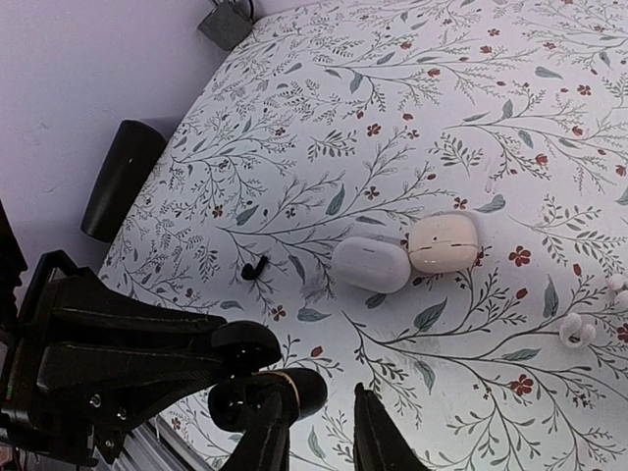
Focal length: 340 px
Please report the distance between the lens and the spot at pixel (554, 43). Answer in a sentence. The distance from the camera to the spot at pixel (554, 43) is 0.275 metres.
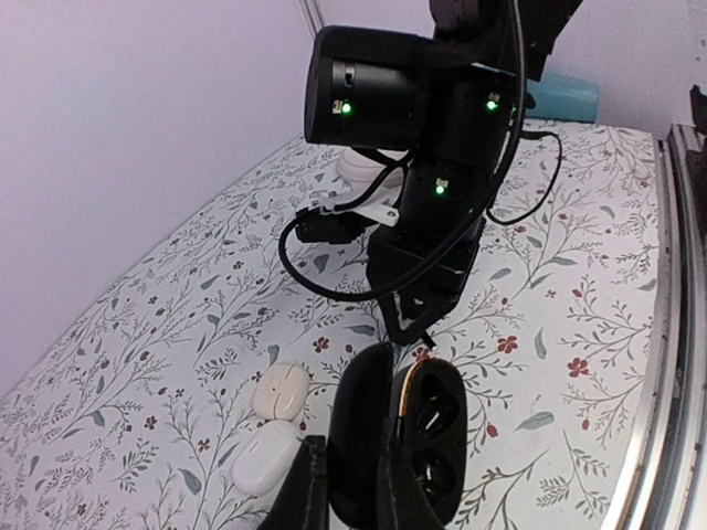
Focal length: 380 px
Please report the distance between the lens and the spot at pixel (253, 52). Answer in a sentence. The distance from the camera to the spot at pixel (253, 52) is 0.675 metres.
